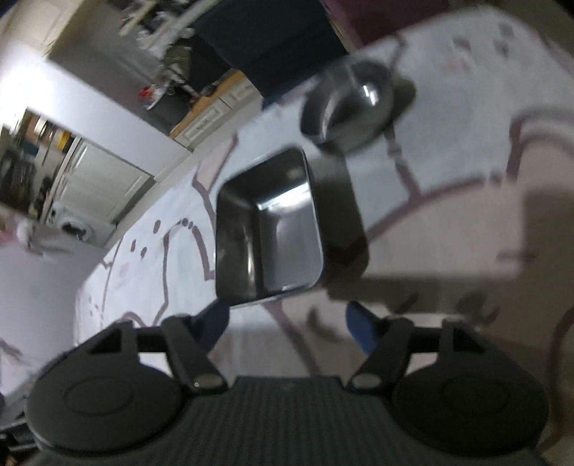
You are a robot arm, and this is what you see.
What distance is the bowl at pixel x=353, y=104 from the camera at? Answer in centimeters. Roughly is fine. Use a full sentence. The camera sees the bowl at pixel x=353, y=104 at a depth of 25 cm.
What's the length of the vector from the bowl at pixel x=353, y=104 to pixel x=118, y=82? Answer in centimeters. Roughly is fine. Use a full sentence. Between the bowl at pixel x=353, y=104 and pixel x=118, y=82, the distance is 218 cm.
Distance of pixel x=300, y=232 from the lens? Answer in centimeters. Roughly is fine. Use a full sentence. Pixel x=300, y=232 lies at roughly 26 cm from the camera.
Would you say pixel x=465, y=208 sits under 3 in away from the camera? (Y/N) N.
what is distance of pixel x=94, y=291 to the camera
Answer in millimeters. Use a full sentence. Looking through the camera, pixel x=94, y=291 is about 553 mm away.
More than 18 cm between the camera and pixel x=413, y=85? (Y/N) Y.
